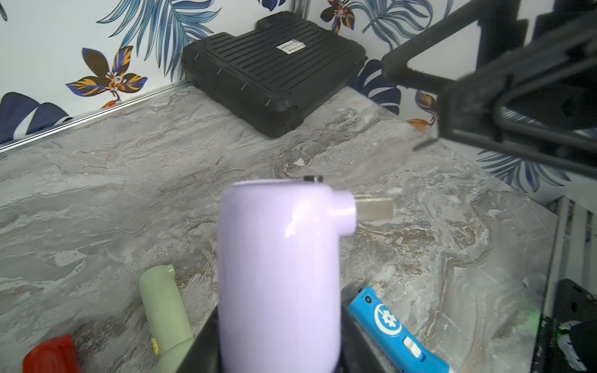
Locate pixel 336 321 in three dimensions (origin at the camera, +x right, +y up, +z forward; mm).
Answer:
(10, -35, 71)

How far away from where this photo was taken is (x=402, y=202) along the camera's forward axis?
442 millimetres

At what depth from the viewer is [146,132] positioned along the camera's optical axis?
42.5 cm

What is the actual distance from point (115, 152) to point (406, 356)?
0.485m

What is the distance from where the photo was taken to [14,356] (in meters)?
0.232

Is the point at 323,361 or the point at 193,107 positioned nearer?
the point at 323,361

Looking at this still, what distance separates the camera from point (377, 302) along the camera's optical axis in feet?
0.996

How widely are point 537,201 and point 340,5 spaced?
599 mm

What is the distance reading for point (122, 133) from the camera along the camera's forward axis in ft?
1.358

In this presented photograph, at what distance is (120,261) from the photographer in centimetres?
30.0

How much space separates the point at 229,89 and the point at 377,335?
427 millimetres

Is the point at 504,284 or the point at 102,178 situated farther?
the point at 504,284

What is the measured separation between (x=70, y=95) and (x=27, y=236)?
9.85 inches

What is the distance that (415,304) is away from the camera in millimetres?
343

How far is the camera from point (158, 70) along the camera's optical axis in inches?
19.24

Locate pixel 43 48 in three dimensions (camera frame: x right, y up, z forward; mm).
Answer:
(-394, 199, 348)

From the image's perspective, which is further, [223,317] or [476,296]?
[476,296]

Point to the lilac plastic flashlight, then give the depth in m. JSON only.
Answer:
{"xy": [278, 276], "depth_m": 0.062}
